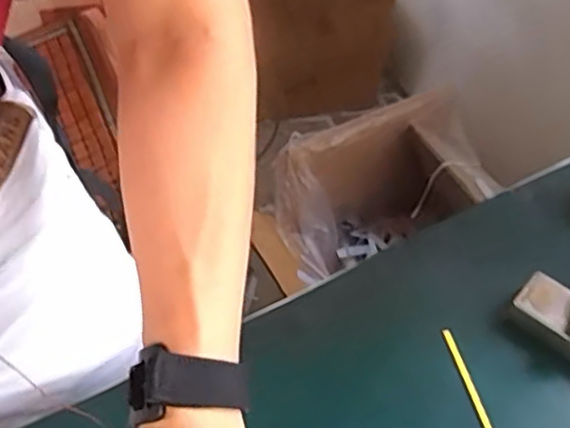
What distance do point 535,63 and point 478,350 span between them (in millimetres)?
926

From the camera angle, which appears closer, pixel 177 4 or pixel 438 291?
pixel 177 4

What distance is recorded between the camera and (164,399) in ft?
0.90

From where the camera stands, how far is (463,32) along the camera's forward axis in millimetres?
1394

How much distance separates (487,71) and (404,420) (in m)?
1.07

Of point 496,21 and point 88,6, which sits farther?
point 496,21

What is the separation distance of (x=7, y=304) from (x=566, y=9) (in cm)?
110.9

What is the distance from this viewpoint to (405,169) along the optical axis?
3.794 ft

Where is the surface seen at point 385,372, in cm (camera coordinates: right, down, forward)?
(7.4, 11.7, 46.5)

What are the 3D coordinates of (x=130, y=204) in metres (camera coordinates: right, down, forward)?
(-0.079, -0.004, 0.323)

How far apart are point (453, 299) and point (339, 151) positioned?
2.088ft

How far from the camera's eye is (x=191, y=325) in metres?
0.29

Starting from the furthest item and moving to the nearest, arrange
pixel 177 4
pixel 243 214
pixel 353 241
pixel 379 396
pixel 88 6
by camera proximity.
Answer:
pixel 353 241, pixel 88 6, pixel 379 396, pixel 243 214, pixel 177 4

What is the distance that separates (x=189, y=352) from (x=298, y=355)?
0.19 meters

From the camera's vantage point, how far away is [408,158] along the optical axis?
3.756ft

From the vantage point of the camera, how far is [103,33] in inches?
37.95

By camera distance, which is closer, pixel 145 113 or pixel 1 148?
pixel 145 113

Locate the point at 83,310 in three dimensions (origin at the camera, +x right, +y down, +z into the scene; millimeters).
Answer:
(-159, 77, 489)

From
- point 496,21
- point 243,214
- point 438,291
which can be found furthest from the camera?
point 496,21

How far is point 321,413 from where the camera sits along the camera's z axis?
17.81 inches

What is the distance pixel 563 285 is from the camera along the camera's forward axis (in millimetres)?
491

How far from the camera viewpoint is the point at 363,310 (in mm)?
490

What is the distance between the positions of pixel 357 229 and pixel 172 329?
0.89m
